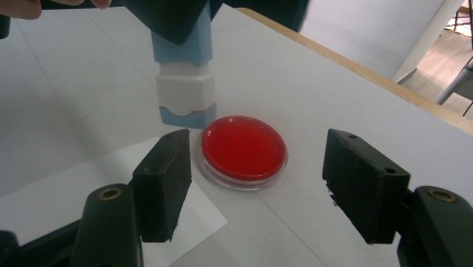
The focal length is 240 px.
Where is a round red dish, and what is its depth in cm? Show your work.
Location: (242, 144)
Edges: (202, 152), (286, 152)
Span in pixels = 286 − 202 = 84 px
True span ≈ 7.3 cm
Depth = focal length × true span / span in pixels = 240 × 7.3 / 84 = 20.9 cm
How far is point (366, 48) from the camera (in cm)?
150.7
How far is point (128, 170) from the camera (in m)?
0.19
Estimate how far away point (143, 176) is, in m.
0.07
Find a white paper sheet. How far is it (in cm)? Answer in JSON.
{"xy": [38, 208], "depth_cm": 16.0}
